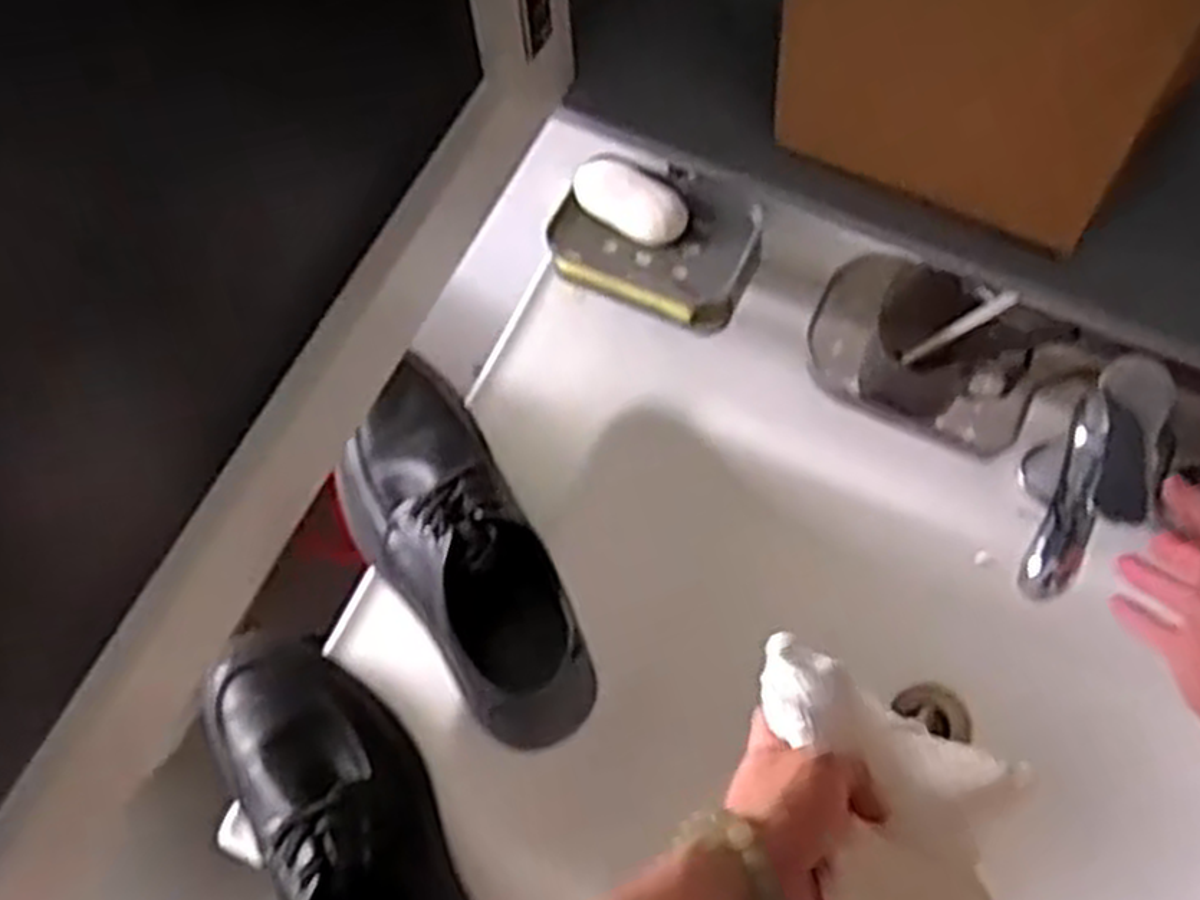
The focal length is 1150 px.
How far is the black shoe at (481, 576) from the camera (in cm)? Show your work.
Opposite edges: (374, 401), (564, 741)
Actual size parallel to the image plane ≈ 23.9 cm
Apparent size = √((564 - 374)² + (741 - 401)²) = 389 px
Distance = focal length × actual size / apparent size = 1150 × 23.9 / 389 = 70.7 cm
